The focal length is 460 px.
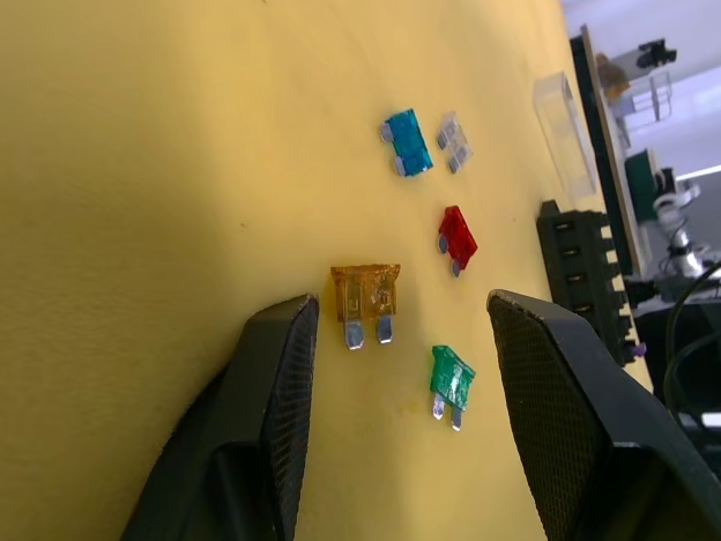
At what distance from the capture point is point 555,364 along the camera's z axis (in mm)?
67

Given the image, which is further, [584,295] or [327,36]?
[584,295]

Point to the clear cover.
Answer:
(564, 134)

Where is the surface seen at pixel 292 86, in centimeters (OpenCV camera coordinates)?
(-1.6, -4.3, 10.5)

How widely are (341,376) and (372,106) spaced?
7.8 centimetres

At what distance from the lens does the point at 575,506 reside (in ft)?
0.20

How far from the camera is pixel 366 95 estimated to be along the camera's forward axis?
5.13 inches

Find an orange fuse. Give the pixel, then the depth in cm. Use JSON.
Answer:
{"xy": [365, 298], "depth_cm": 10.5}

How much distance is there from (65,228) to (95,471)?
34 millimetres

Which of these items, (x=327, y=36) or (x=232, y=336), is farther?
(x=327, y=36)

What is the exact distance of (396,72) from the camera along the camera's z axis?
0.15 metres

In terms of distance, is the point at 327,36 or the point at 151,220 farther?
the point at 327,36

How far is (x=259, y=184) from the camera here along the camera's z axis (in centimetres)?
9.2

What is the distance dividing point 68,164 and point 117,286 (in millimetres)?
19

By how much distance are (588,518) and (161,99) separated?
92 millimetres

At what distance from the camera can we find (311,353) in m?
0.08

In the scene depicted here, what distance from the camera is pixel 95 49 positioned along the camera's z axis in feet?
0.23

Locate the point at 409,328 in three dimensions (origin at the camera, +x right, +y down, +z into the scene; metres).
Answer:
(0.013, 0.016, 0.123)

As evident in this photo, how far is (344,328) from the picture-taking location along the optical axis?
101 millimetres
